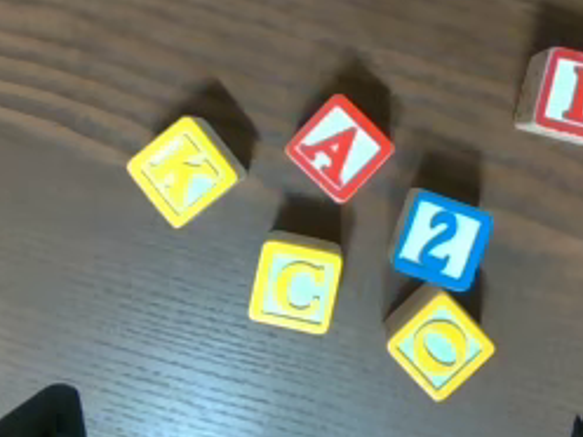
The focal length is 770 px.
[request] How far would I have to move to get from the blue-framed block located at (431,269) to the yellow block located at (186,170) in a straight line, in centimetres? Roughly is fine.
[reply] 10 centimetres
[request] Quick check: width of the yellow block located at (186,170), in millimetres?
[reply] 33 millimetres
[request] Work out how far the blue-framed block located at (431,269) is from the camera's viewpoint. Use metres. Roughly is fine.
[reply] 0.28 metres
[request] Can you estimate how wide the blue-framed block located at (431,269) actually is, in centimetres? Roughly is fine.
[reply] 3 centimetres
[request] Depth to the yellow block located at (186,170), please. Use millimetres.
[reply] 276 millimetres
